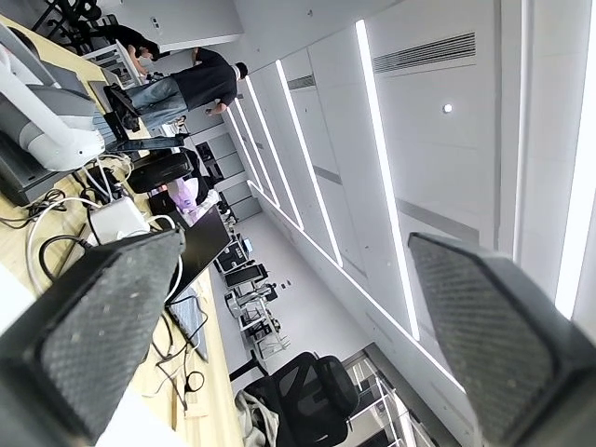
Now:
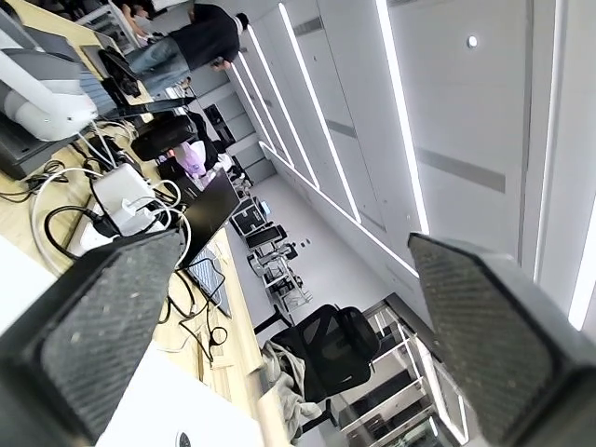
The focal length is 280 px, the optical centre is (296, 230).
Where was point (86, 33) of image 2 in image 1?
[93, 69]
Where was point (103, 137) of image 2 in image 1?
[103, 169]
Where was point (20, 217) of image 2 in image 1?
[17, 243]
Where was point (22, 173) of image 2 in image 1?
[26, 200]
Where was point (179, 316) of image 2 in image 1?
[157, 356]
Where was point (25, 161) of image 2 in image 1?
[30, 189]
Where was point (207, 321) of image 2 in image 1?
[184, 364]
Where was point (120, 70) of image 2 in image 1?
[123, 106]
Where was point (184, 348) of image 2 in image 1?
[159, 393]
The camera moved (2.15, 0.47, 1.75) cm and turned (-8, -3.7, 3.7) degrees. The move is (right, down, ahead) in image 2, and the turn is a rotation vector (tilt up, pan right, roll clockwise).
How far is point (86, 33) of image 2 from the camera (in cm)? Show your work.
Same point in image 1: (93, 69)
Lens distortion: small
Corrected for the turn = (93, 69) rotated by (8, 3.7, -3.7) degrees = (91, 36)
Shift in x = 91 − 86 = 5 px, too small to triangulate
Depth by eye ≈ 111.0 cm
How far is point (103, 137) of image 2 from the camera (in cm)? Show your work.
Same point in image 1: (103, 169)
Lens distortion: small
Corrected for the turn = (103, 169) rotated by (8, 3.7, -3.7) degrees = (117, 142)
Shift in x = 117 − 103 = 14 px
Pixels from centre = 117 − 296 = -179 px
Depth = (focal length × move right − pixels from centre × move ahead) / shift = (280 × 2.15 − (-179) × 1.75) / 14 = (602 − (-313.25)) / 14 = 915.25 / 14 = 65.4 cm
